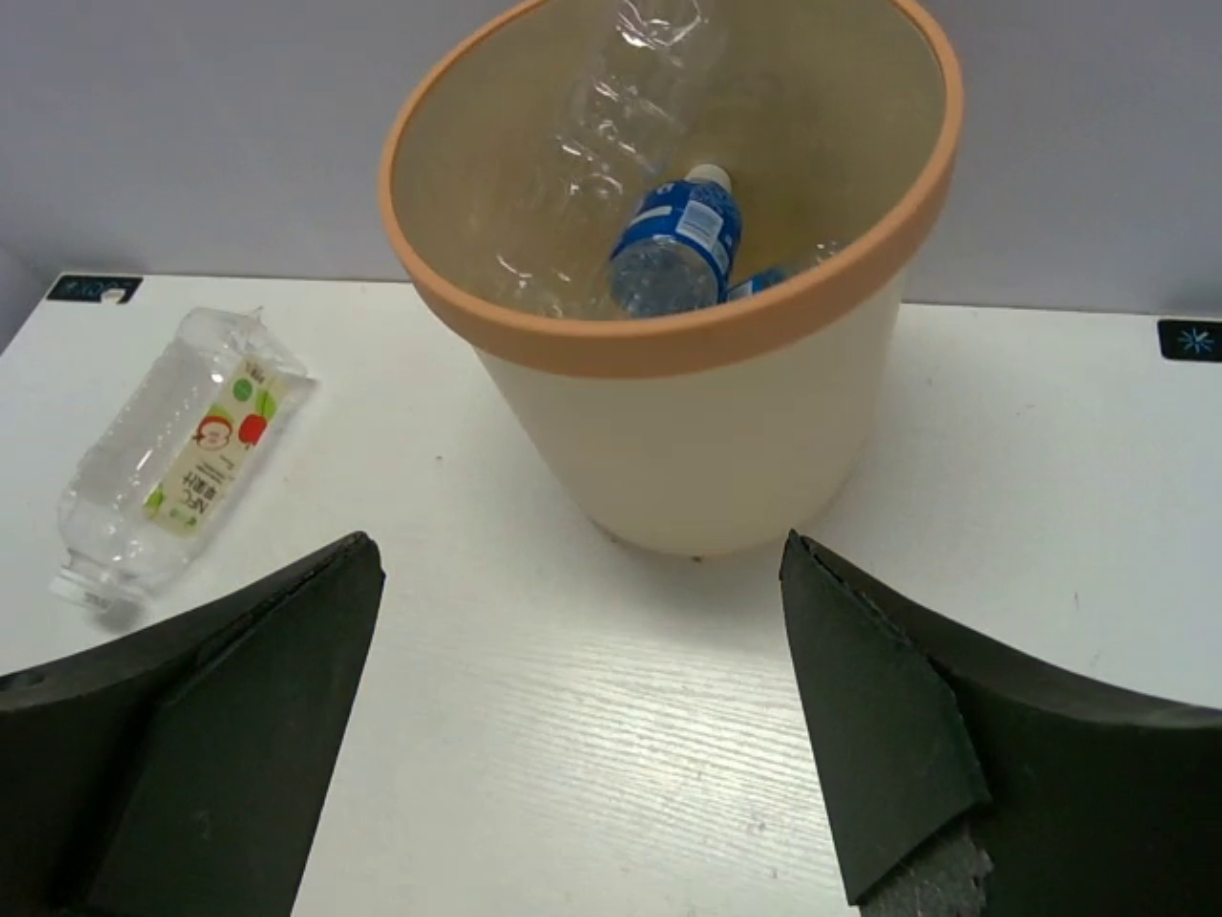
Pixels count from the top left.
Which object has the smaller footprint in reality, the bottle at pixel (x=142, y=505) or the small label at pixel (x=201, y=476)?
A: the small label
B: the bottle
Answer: A
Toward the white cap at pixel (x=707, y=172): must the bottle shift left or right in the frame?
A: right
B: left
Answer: A
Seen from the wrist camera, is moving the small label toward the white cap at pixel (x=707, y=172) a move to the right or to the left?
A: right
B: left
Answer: A
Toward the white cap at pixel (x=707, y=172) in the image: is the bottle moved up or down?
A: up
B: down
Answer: A
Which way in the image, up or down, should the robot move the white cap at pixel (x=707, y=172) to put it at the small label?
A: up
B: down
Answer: B
